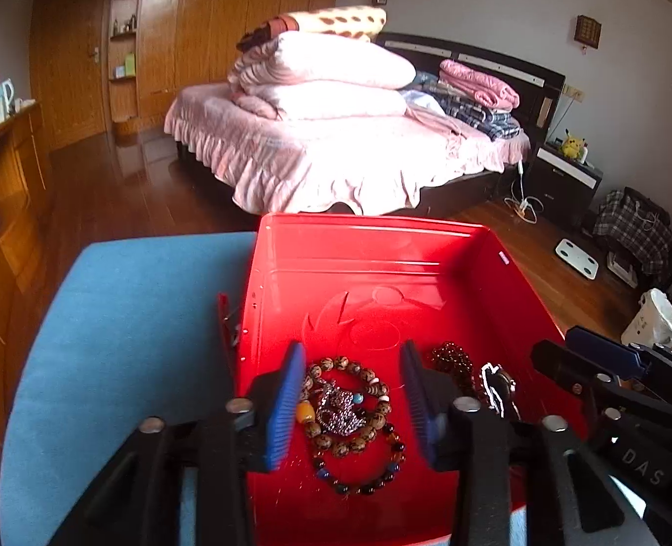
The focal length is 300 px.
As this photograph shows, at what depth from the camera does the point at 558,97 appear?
1.453m

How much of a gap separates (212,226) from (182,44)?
2.318m

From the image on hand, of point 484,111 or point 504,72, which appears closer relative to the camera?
point 484,111

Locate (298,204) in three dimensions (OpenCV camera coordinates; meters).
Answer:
(-0.104, -0.186, 0.817)

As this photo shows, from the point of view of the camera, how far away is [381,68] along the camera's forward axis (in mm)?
960

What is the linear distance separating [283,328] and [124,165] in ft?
7.669

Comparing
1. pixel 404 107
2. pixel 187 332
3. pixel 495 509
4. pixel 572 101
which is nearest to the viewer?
pixel 495 509

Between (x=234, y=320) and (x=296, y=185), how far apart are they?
2.112ft

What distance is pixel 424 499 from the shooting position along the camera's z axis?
14.9 cm

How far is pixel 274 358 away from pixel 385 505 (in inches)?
5.35

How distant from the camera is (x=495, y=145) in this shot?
1.380 metres

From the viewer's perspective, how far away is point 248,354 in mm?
159

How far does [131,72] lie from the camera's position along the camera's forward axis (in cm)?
193.1

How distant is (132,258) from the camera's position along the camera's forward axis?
0.288 meters

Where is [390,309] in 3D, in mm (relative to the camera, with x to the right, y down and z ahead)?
(50, 34, 276)

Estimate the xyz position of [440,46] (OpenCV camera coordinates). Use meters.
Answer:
(0.874, -1.962, 1.976)

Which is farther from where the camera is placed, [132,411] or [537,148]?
[537,148]

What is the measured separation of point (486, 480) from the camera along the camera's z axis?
4.6cm

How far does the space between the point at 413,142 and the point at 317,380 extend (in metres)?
1.000

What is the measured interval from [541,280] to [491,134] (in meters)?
0.789

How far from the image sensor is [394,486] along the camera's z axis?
0.157 m

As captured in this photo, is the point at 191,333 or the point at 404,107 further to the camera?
the point at 404,107

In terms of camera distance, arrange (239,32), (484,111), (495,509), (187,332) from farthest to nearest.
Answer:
1. (239,32)
2. (484,111)
3. (187,332)
4. (495,509)
